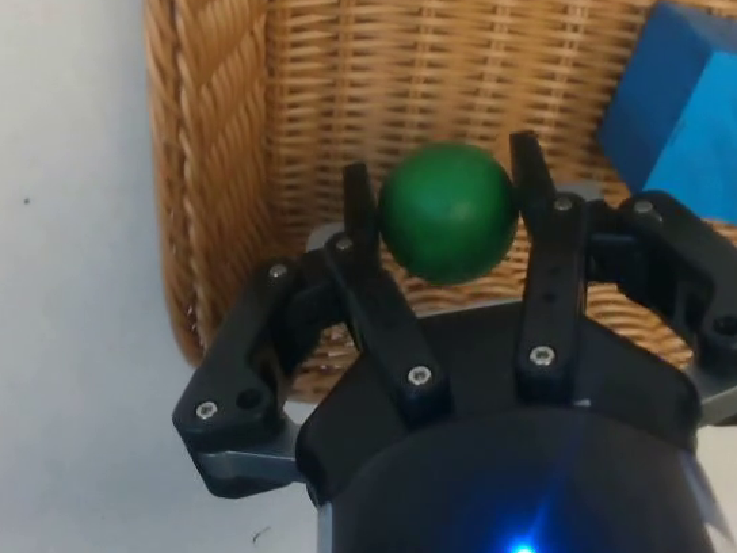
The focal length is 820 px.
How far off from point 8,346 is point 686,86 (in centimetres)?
29.3

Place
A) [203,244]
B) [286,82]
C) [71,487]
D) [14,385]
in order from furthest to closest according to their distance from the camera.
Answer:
1. [71,487]
2. [14,385]
3. [286,82]
4. [203,244]

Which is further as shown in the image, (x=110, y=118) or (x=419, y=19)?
(x=110, y=118)

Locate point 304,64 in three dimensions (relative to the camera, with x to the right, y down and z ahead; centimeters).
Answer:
(-2.2, -7.3, 28.5)

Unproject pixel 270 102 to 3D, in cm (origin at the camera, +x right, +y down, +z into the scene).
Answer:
(-3.5, -6.1, 29.2)

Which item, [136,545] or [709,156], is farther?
[136,545]

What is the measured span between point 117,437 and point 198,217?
18.6 centimetres

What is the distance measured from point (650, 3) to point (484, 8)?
5.5cm

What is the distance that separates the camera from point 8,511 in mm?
427

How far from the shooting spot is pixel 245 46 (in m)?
0.267

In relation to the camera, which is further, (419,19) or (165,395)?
(165,395)

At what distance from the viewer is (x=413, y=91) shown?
0.292m

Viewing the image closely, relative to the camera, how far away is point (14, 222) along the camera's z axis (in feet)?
1.084

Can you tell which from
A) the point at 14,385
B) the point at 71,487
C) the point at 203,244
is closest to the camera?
the point at 203,244

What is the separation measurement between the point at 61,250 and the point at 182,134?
123 millimetres

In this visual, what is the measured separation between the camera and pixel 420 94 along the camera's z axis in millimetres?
293

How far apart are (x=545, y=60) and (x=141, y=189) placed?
15.9 centimetres

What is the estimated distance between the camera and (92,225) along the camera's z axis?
1.090 ft

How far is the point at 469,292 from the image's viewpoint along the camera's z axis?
338 mm

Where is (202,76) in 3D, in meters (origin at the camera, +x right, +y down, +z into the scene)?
(-0.048, -0.058, 0.242)

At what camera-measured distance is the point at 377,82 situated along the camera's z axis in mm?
290

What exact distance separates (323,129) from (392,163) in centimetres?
2.9

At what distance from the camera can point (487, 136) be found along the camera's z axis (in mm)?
303
